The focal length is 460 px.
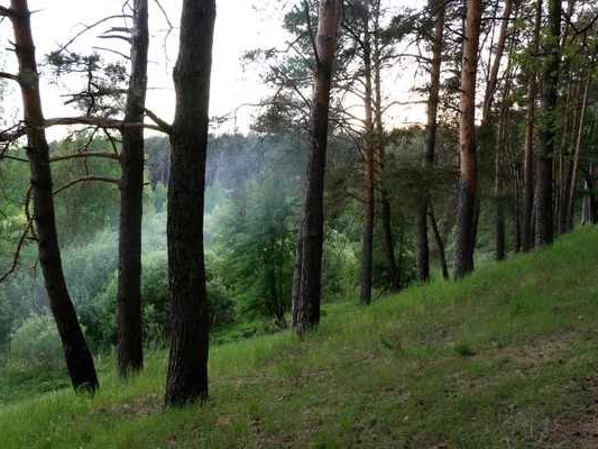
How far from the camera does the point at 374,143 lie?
13.3 meters

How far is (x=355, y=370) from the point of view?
5107 millimetres

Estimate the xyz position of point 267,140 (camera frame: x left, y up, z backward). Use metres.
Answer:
(0.72, 1.94, -10.63)

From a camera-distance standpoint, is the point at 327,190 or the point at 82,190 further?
the point at 327,190

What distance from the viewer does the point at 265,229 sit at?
19.7 metres

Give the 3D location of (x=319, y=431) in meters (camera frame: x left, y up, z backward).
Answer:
(-0.17, -1.71, -3.77)

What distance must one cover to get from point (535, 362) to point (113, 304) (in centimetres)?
2006

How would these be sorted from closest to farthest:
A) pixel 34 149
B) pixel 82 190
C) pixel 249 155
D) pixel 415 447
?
pixel 415 447 < pixel 34 149 < pixel 82 190 < pixel 249 155

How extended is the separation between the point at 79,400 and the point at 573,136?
70.4 ft

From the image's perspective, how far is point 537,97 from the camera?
12.2 meters

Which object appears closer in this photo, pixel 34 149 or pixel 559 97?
pixel 34 149

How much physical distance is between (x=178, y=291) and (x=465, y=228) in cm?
659

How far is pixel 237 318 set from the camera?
2285 centimetres

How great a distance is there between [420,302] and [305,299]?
6.48 feet

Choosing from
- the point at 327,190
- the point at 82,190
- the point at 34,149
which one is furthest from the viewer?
the point at 327,190

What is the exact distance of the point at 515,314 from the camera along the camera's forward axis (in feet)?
19.3

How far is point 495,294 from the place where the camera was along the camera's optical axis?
7.01 metres

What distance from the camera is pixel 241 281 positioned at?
20.4 metres

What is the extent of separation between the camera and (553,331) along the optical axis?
4.98 m

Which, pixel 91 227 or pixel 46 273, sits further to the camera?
pixel 91 227

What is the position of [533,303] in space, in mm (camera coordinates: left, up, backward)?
(-3127, -1054, -5988)

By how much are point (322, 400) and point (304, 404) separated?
0.18 metres

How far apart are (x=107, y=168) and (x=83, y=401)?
25.2 meters
